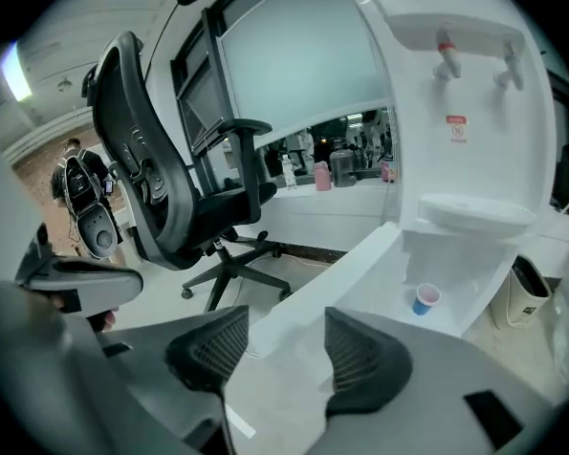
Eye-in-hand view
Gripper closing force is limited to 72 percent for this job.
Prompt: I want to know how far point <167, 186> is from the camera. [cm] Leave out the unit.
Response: 29.1

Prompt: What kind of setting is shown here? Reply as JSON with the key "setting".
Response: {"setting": "indoor office or workspace"}

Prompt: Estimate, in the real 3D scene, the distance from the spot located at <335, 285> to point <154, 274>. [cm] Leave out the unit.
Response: 167.4

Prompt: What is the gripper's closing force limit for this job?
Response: The closing force is limited to 72 percent.

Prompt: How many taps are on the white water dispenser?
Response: There are two taps on the water dispenser.

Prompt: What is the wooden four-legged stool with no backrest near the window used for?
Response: It's a black swivel chair with a backrest, not a wooden stool.

